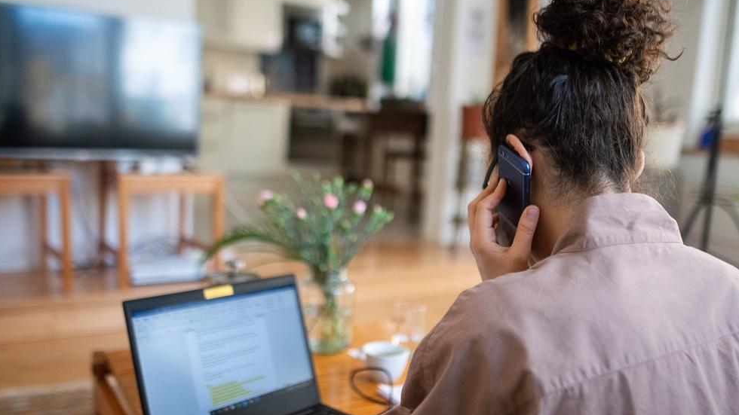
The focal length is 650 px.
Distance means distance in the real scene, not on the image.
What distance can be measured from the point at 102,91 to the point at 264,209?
1952 mm

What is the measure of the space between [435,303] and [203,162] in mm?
3780

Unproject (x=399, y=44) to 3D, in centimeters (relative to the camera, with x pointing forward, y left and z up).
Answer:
(671, -31, 170)

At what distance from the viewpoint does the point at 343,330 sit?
1534mm

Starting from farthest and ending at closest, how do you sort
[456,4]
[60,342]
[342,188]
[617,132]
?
1. [456,4]
2. [60,342]
3. [342,188]
4. [617,132]

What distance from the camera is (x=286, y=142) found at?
6688 millimetres

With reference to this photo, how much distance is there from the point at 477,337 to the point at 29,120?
286 centimetres

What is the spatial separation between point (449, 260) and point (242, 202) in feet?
6.96

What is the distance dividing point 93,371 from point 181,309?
56cm

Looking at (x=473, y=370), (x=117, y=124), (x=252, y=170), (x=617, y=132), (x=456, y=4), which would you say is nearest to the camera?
(x=473, y=370)

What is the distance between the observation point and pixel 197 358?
1005mm

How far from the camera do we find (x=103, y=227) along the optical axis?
10.7 ft

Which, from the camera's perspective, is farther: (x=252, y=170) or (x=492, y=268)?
(x=252, y=170)

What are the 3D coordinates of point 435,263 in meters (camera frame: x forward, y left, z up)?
(3.61, -0.37, -0.32)

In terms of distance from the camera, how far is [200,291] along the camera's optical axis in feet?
3.40

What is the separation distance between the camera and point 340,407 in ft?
3.96

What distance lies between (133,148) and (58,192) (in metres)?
0.46

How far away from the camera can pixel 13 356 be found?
7.74 ft

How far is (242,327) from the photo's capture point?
1090mm

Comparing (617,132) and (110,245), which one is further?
(110,245)

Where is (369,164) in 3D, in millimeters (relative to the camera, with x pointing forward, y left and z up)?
(6136, -3, 407)

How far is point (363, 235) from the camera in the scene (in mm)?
1505

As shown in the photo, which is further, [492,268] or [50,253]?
[50,253]
